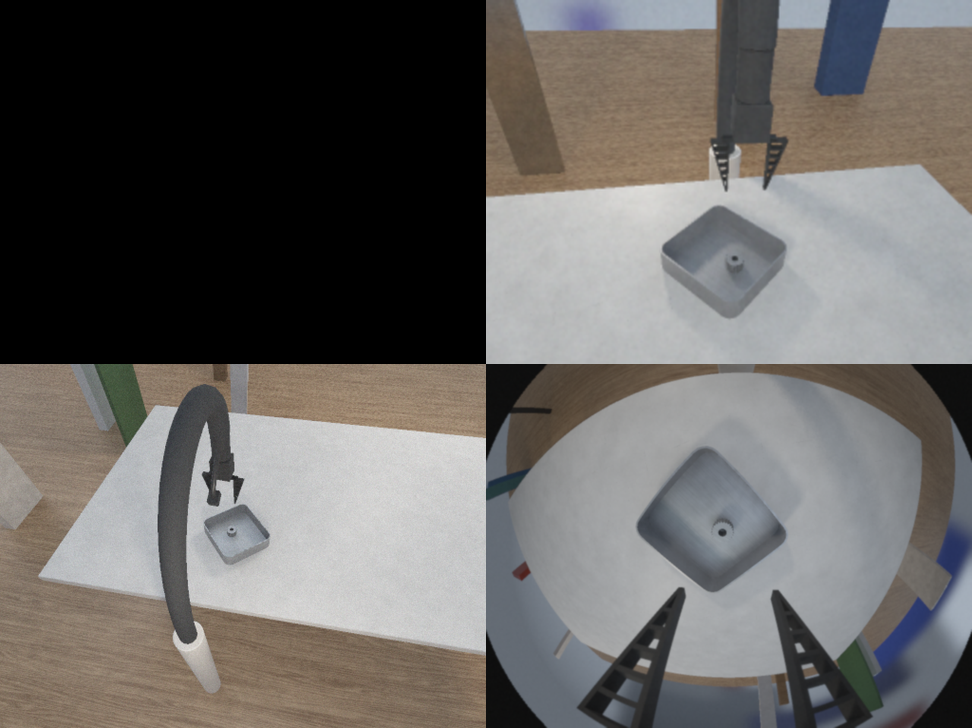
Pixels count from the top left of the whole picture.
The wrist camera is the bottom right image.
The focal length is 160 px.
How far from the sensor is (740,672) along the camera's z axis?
0.614m

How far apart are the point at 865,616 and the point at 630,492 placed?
2.840 ft

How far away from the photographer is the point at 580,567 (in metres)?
0.347

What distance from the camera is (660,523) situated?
0.926 ft

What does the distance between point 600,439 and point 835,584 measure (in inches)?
25.70

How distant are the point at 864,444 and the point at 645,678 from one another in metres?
0.438

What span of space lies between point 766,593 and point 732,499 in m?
0.228

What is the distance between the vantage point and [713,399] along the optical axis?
0.184 meters

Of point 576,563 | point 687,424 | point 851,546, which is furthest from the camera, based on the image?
point 576,563

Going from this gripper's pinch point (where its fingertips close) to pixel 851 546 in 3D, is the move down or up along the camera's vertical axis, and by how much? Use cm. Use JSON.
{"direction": "up", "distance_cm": 3.4}

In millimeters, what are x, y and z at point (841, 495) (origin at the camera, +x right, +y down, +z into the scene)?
(223, -100, 251)

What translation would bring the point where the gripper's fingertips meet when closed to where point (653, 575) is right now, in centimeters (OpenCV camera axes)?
(-17.7, 3.4, 23.1)

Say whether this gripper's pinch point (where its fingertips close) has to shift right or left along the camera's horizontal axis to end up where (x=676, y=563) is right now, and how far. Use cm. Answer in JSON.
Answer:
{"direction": "left", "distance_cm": 9.4}

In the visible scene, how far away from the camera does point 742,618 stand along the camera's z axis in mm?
400

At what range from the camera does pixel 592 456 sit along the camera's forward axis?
214 mm

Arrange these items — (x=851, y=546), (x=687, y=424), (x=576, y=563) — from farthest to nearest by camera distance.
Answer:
1. (x=576, y=563)
2. (x=851, y=546)
3. (x=687, y=424)

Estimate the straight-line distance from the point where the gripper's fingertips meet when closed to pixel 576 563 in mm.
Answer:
535

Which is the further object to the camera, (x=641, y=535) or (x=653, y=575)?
(x=653, y=575)

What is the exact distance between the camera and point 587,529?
290 mm

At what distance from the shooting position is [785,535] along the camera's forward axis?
242 millimetres

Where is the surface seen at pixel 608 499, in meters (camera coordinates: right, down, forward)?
(-0.256, -0.099, 0.260)

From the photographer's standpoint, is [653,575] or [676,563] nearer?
[676,563]

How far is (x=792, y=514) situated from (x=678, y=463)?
22.0 centimetres

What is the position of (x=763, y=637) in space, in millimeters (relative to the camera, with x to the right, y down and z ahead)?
(112, 295, 450)

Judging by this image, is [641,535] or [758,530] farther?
[758,530]

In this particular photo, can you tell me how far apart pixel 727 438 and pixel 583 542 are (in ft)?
1.428

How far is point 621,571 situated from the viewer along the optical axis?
34.2 centimetres
